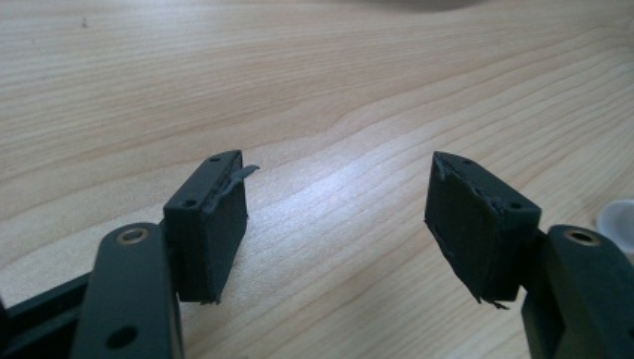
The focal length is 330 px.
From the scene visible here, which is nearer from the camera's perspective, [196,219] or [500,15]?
[196,219]

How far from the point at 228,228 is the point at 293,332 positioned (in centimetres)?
4.5

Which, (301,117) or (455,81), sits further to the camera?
(455,81)

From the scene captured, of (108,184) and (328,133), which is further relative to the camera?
(328,133)

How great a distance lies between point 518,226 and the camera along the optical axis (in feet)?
0.23

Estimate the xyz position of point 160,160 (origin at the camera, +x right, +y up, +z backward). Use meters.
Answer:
(-0.058, 0.007, -0.120)

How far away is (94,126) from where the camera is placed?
0.392ft

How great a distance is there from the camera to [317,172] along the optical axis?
13.6 cm

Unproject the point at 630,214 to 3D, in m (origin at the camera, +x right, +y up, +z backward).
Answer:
(0.151, -0.017, -0.155)

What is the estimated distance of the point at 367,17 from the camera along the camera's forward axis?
0.20 metres

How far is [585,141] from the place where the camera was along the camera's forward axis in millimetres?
201

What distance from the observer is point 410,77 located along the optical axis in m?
0.18

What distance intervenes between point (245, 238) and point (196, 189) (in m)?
0.04

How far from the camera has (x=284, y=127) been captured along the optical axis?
14.3cm

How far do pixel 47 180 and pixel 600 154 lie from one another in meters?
0.28

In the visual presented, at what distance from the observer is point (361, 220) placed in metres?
0.13

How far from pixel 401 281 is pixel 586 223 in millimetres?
116

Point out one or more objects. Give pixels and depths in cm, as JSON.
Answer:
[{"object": "glue stick", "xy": [616, 220], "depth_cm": 16.3}]
